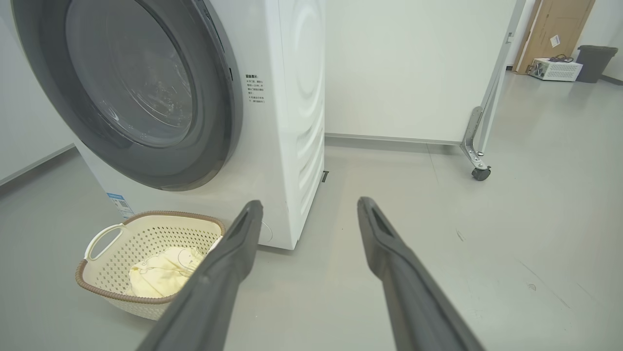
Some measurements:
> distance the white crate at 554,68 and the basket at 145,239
I get 3122mm.
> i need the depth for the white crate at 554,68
Around 2021mm.
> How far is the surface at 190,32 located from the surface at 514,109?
Just about 1861mm.
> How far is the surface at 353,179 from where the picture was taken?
I'd say 945mm.
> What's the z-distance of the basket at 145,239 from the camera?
It's about 633mm away.
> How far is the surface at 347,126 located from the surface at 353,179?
266mm or so.
